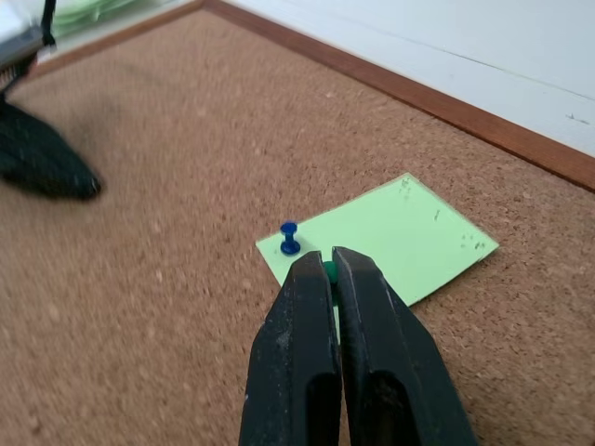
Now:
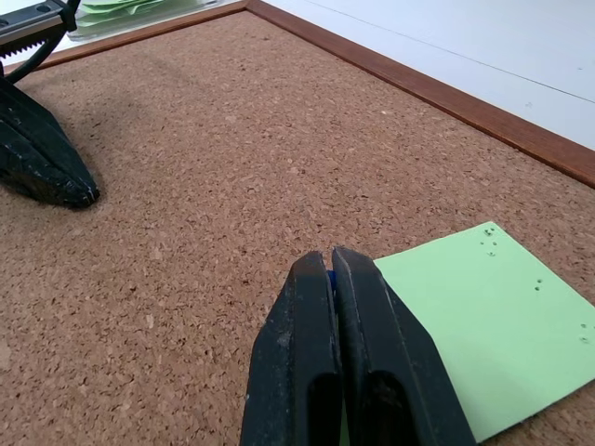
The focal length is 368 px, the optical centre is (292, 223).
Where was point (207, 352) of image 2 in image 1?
[205, 291]
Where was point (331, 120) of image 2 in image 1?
[285, 106]
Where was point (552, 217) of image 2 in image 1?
[454, 167]
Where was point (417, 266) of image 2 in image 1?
[354, 214]
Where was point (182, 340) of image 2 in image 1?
[185, 286]
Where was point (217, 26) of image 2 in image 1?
[178, 27]
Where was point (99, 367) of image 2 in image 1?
[127, 311]
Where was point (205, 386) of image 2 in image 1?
[206, 313]
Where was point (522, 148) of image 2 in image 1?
[437, 115]
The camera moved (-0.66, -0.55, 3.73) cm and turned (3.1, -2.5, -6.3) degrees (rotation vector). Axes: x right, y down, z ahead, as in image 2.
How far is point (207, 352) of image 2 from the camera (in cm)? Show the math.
In image 1: (205, 291)
Lens distortion: small
Corrected for the turn = (205, 291) rotated by (-3.1, 2.5, 6.3) degrees = (213, 302)
Parallax in y = 302 - 352 = -50 px
Pixels from centre = 302 - 223 = 79 px
Depth = (focal length * move down - pixels from centre * move ahead) / parallax = (368 * (-0.55) - 79 * 3.73) / (-50) = (-202.4 - 294.67) / (-50) = -497.07 / (-50) = 9.9 cm
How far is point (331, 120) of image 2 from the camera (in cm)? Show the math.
In image 1: (285, 106)
Lens distortion: small
Corrected for the turn = (285, 106) rotated by (-3.1, 2.5, 6.3) degrees = (313, 128)
Parallax in x = 313 - 331 = -18 px
Pixels from centre = 313 - 292 = 21 px
Depth = (focal length * move right - pixels from centre * move ahead) / parallax = (368 * (-0.66) - 21 * 3.73) / (-18) = (-242.88 - 78.33) / (-18) = -321.21 / (-18) = 17.8 cm
